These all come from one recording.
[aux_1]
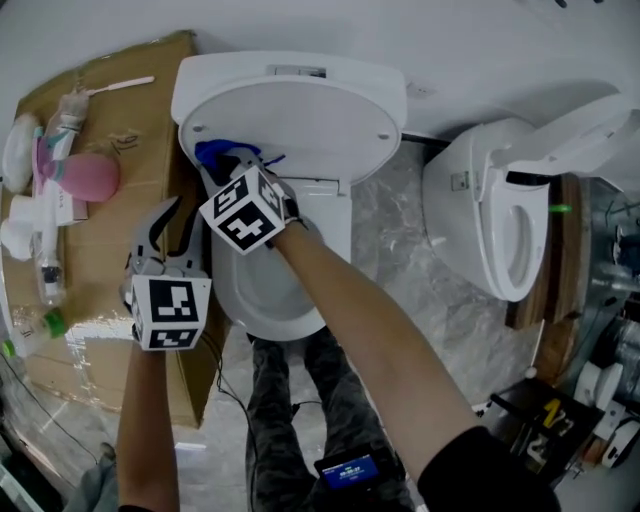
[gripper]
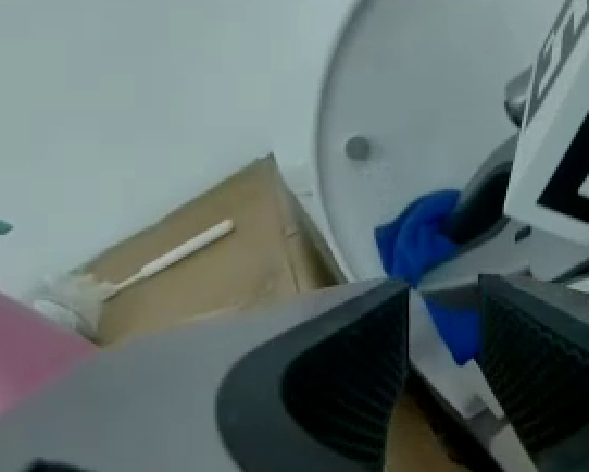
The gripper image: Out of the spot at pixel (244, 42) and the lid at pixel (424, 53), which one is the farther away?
The spot at pixel (244, 42)
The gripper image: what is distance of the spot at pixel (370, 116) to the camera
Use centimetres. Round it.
18 cm
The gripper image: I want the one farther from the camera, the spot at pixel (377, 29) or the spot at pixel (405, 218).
The spot at pixel (405, 218)
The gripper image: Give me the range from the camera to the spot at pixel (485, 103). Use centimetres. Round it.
19 cm
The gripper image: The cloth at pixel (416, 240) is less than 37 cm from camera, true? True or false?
True
